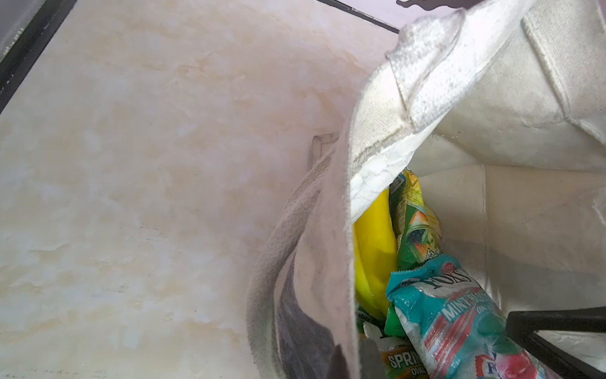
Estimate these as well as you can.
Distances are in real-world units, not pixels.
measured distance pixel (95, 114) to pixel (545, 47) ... 405 mm
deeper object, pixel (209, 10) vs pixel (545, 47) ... pixel (209, 10)
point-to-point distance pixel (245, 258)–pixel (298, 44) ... 304 mm
